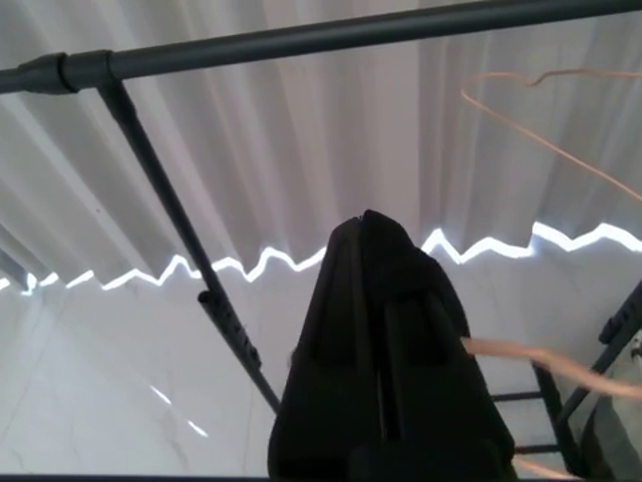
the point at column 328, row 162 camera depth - 1210 millimeters
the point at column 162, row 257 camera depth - 1551 millimeters
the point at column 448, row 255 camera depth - 1498 millimeters
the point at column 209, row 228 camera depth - 1407 millimeters
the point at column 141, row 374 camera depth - 1453 millimeters
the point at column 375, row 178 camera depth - 1248 millimeters
